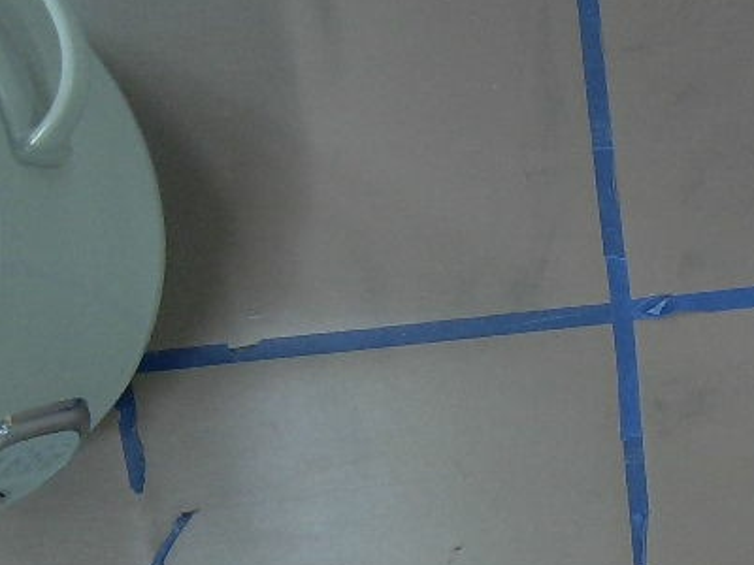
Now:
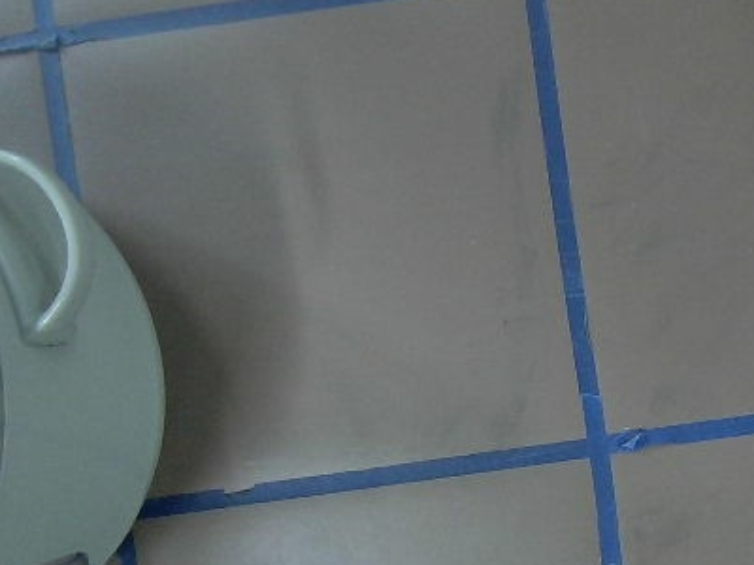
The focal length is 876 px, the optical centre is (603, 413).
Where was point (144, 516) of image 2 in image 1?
[144, 370]
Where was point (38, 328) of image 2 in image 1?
[30, 144]
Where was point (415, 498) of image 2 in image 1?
[429, 359]
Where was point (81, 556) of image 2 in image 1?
[81, 403]
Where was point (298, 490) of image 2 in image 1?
[306, 348]
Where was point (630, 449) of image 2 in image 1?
[655, 315]
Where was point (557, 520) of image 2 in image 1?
[576, 388]
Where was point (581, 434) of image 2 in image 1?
[604, 298]
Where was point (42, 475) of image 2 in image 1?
[38, 309]
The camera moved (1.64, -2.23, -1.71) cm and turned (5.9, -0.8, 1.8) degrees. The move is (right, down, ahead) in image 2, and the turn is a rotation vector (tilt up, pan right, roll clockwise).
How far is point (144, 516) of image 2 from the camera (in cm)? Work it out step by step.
In image 1: (144, 370)
Lens distortion: small
Without the rotation = (144, 370) rotated by (-5.9, 0.8, -1.8) degrees = (159, 474)
Shift in y = 474 - 516 = -42 px
Pixels from centre = 474 - 413 = 61 px
Depth = (focal length · move down - pixels from centre · move ahead) / shift = (876 · (-2.23) - 61 · (-1.71)) / (-42) = (-1953.48 - (-104.31)) / (-42) = -1849.17 / (-42) = 44.0 cm
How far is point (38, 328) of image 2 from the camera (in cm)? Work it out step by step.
In image 1: (30, 144)
Lens distortion: small
Without the rotation = (30, 144) rotated by (-5.9, 0.8, -1.8) degrees = (55, 259)
Shift in y = 259 - 328 = -69 px
Pixels from centre = 259 - 413 = -154 px
Depth = (focal length · move down - pixels from centre · move ahead) / shift = (876 · (-2.23) - (-154) · (-1.71)) / (-69) = (-1953.48 - 263.34) / (-69) = -2216.82 / (-69) = 32.1 cm
